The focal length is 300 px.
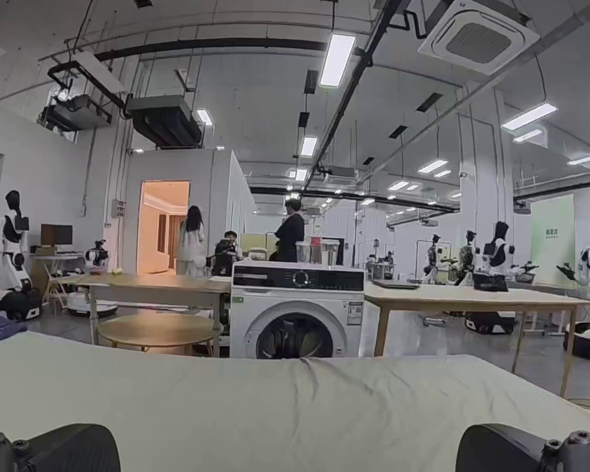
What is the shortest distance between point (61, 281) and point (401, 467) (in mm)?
1587

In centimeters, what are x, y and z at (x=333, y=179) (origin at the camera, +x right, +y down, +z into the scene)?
(111.4, -164.8, 864.0)

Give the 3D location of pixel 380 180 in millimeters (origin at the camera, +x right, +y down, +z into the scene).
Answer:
(2517, -1699, 8693)

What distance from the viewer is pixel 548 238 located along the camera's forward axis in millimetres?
3694

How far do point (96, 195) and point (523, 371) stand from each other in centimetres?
714.8

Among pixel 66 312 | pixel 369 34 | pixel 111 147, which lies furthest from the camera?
pixel 111 147

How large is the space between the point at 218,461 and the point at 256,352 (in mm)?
904

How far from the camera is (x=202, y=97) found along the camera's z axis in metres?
7.39

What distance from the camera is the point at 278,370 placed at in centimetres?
76.3

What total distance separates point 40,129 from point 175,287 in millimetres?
5318

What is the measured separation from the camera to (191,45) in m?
3.44

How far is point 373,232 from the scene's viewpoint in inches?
315.43

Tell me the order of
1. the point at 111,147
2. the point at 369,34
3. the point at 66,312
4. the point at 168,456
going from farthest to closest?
the point at 111,147
the point at 369,34
the point at 66,312
the point at 168,456

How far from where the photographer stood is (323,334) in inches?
50.77

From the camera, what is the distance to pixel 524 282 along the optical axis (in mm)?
3481

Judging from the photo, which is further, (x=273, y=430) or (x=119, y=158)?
(x=119, y=158)

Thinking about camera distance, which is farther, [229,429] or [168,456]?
[229,429]

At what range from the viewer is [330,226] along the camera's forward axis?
8115 mm

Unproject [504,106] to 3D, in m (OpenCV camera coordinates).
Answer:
(5.052, -3.365, 5.866)

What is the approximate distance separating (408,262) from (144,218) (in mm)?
6615

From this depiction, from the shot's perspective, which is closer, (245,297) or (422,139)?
(245,297)

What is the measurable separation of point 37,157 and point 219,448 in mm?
5991

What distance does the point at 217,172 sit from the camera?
6281mm
